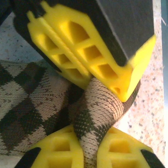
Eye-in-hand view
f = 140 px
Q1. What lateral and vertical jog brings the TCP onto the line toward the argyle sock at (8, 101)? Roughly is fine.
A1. 6cm left; 2cm up

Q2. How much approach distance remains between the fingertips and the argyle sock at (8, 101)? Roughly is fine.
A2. approximately 1cm

